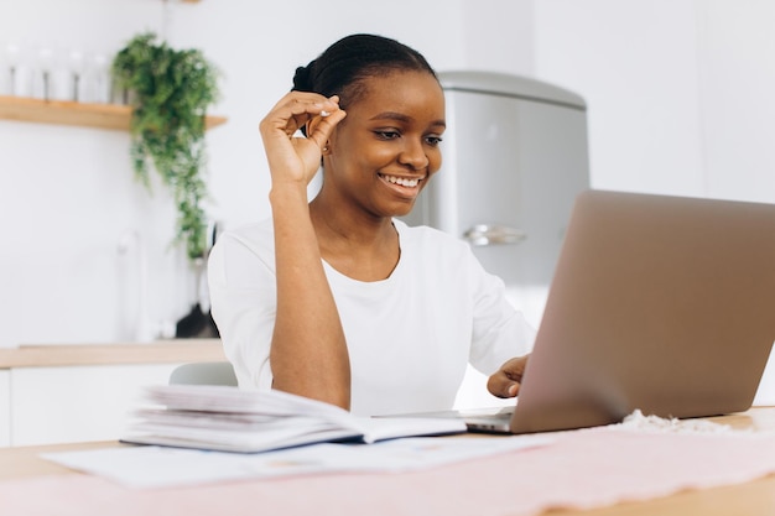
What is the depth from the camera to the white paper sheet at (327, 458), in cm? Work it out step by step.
Opposite edges: (44, 458), (546, 442)
True size across the view ≈ 37.0 cm
Size in the image = √((546 - 44)² + (458 - 442)²) = 502 px
Focal length ≈ 950 px
Distance from the camera = focal length · true size / size in the image = 950 · 37.0 / 502 = 70.0 cm
